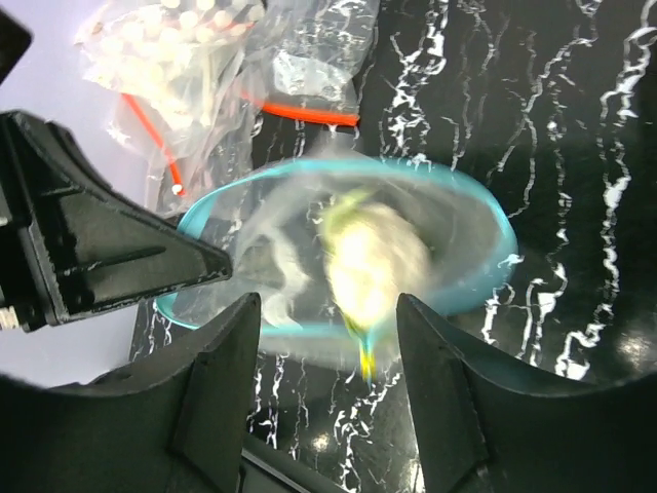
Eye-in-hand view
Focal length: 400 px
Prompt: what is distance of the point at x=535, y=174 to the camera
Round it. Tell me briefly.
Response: Roughly 38 centimeters from the viewpoint.

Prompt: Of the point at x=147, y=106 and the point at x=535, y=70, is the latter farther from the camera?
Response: No

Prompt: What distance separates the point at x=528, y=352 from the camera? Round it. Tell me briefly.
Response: Somewhere near 37 centimeters.

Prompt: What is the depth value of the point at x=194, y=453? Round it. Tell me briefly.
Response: Looks like 8 centimeters.

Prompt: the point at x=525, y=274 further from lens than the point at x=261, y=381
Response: No

